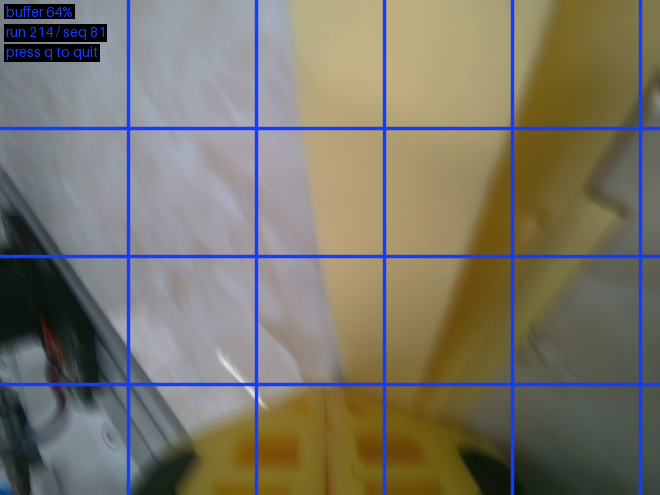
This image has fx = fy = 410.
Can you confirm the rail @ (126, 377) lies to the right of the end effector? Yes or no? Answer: no
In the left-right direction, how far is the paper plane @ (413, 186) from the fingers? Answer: right 1.3 cm
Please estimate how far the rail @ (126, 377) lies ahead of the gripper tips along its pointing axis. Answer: 9.2 cm
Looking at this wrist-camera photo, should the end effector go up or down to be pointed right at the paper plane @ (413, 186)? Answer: up
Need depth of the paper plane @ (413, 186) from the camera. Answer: 6.7 cm
